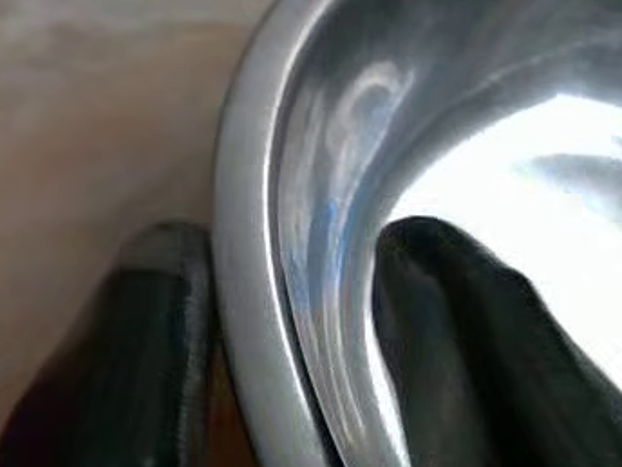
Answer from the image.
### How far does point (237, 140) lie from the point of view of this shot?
I'd say 10.5 cm.

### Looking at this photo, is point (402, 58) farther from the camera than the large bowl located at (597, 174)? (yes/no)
No.

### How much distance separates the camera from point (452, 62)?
It's roughly 15.8 cm from the lens.

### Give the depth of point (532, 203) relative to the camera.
Approximately 16.8 cm.

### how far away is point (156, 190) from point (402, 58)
5.6 cm

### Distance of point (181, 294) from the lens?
The camera is 7.8 cm from point (181, 294).

